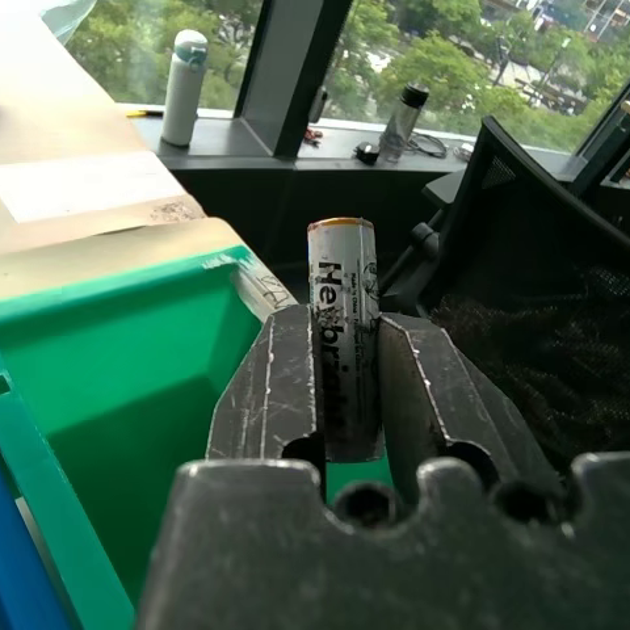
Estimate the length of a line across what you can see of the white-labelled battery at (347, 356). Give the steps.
Real size ≈ 4.6 cm
Edge pixels: (340, 218), (353, 463)
Size in pixels = √((353 − 340)² + (463 − 218)²) = 245 px
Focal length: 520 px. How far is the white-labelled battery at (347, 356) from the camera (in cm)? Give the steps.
Depth = focal length × real size ÷ size in pixels = 520 × 4.6 ÷ 245 = 9.8 cm
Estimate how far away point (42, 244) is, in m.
0.316
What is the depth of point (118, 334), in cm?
21.6
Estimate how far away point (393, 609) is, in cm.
4.6
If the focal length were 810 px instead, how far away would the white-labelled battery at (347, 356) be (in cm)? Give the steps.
Depth = focal length × real size ÷ size in pixels = 810 × 4.6 ÷ 245 = 15.2 cm
